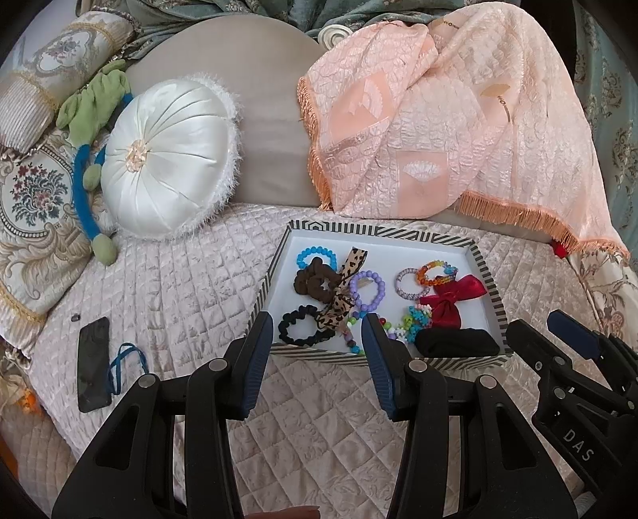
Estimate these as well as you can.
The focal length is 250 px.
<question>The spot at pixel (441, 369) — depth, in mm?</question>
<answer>241 mm.</answer>
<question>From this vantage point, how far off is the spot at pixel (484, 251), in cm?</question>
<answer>40.3 cm.</answer>
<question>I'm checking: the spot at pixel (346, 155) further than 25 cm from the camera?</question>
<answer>Yes.</answer>
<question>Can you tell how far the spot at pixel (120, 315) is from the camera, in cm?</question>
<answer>30.6 cm.</answer>
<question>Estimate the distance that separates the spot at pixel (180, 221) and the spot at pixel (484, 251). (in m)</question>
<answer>0.594 m.</answer>
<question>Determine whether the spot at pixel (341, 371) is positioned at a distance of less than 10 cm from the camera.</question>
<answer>No.</answer>
